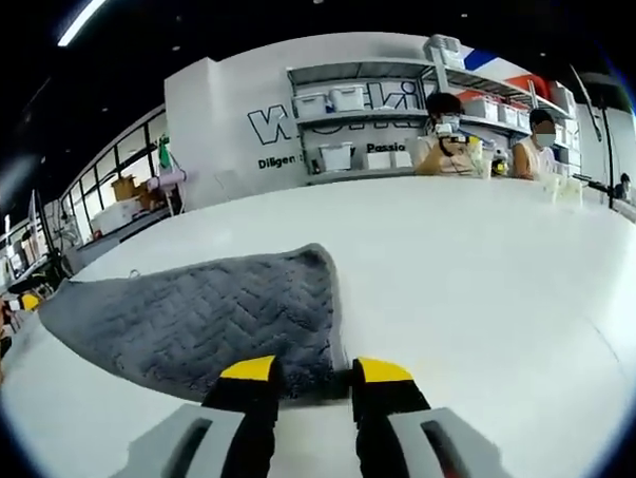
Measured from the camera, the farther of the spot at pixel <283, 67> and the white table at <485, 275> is the spot at pixel <283, 67>.
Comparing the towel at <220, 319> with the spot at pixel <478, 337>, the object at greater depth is the towel at <220, 319>.
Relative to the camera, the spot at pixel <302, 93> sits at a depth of 93.6 inches.
